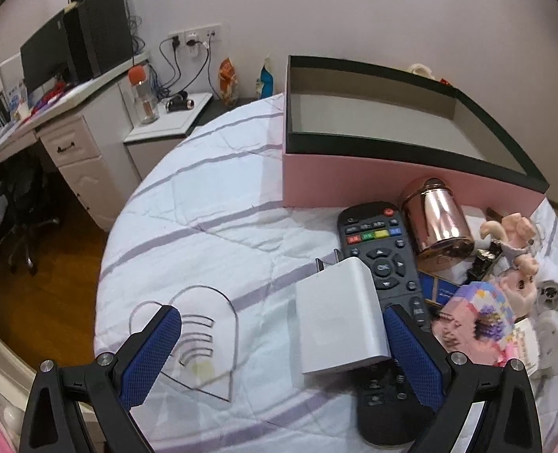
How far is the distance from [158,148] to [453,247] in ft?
3.211

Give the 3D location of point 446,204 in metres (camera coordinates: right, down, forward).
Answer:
(0.108, -0.016, 0.130)

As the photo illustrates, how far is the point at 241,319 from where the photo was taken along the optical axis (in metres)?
0.121

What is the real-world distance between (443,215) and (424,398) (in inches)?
4.27

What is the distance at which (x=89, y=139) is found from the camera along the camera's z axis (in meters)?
0.611

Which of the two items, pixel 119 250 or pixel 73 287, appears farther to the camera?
pixel 73 287

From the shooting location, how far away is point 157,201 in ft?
0.577

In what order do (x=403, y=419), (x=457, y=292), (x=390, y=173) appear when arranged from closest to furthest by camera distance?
(x=403, y=419)
(x=457, y=292)
(x=390, y=173)

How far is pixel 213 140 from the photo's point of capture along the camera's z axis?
22.9 centimetres

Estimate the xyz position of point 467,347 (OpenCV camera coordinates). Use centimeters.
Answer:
(9.8, 6.1, 8.6)

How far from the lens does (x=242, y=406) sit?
0.302 ft

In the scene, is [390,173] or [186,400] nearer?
[186,400]

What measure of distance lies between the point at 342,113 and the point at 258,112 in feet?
0.332

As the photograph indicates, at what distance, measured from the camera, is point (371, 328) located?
91 millimetres

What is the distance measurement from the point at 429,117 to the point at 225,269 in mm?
355

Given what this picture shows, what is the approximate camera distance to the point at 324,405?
0.092m

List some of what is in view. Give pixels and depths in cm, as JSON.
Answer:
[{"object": "white charger", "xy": [338, 319], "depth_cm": 10.3}, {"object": "black remote", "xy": [387, 278], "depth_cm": 12.4}, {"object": "brick toy", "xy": [477, 320], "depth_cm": 8.9}, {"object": "copper cup", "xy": [438, 222], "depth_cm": 12.5}, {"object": "low cabinet", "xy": [166, 123], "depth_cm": 83.1}]

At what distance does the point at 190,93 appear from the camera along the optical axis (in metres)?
1.016
